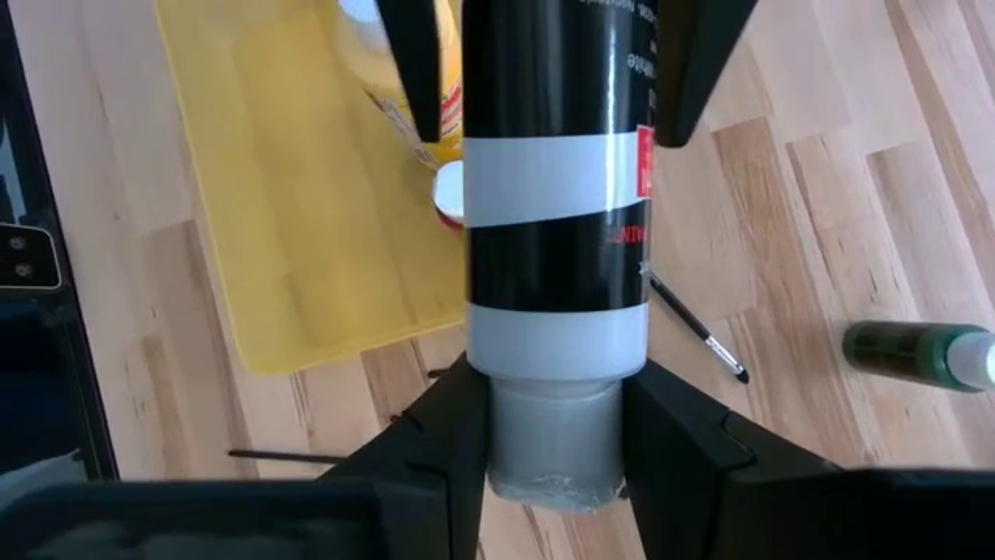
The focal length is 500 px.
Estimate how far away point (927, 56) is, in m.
0.332
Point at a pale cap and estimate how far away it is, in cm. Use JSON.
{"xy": [555, 453], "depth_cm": 8.5}
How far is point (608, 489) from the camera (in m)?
0.089
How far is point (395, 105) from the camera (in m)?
0.227
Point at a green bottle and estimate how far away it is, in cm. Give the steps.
Pixel: (918, 353)
Edges: (917, 382), (920, 322)
Span in the image = sqrt((920 - 917)^2 + (382 - 322)^2) = 60 px
True span: about 3.3 cm
Distance = focal length * true span / span in the image = 500 * 3.3 / 60 = 27.5 cm
